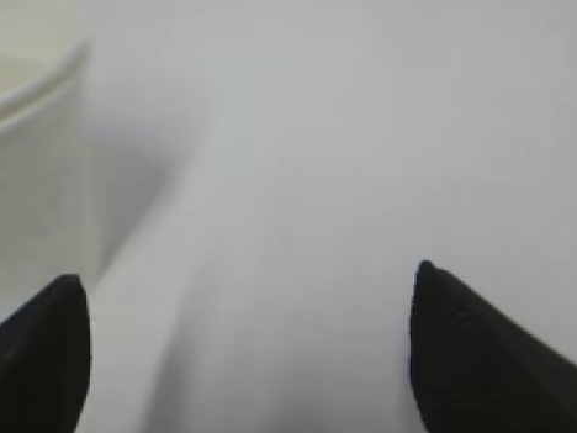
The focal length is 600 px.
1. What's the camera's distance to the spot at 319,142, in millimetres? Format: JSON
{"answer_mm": 248}
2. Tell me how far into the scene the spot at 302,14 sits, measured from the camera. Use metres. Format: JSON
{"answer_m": 0.321}
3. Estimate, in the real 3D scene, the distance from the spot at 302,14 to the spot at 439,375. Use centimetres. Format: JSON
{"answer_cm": 25.2}
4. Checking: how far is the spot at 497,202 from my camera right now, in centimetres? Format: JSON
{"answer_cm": 22.3}
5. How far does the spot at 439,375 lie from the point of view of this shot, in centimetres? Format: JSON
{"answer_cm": 11.0}
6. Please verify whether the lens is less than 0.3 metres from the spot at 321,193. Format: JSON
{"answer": true}
